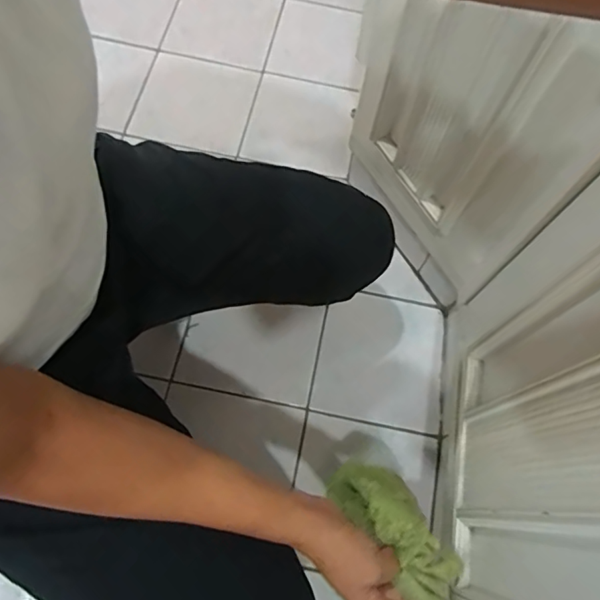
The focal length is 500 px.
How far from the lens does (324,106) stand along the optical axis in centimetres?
94.3

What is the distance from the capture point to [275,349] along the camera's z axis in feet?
2.451

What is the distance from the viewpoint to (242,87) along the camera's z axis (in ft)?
3.143

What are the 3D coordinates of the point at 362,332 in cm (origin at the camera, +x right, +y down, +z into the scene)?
(9.6, 5.1, 76.3)

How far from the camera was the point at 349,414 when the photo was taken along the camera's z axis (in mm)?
719

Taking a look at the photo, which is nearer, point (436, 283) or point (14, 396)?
point (14, 396)

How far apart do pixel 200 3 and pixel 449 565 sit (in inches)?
42.62

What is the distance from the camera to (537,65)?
1.363 feet

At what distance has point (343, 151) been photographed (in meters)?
0.899

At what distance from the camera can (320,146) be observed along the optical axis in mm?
907

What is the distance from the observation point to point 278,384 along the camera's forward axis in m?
0.729

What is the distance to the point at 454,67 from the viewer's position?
49.7 centimetres

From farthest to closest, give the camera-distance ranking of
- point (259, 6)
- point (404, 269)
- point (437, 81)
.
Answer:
1. point (259, 6)
2. point (404, 269)
3. point (437, 81)

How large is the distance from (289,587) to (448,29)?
0.551 meters

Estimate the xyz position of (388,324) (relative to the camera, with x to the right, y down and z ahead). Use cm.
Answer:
(13.7, 3.9, 77.8)

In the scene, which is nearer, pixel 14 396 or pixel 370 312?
pixel 14 396

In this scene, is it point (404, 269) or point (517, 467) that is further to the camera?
point (404, 269)

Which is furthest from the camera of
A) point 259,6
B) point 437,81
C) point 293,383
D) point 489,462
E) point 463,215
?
point 259,6

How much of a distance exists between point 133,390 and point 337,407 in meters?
0.330

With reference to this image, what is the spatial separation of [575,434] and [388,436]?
15.74 inches

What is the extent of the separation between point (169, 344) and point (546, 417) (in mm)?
536

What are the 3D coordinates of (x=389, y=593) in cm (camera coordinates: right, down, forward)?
(7.9, 25.9, 42.9)

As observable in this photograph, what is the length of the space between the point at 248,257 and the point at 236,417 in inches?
10.86
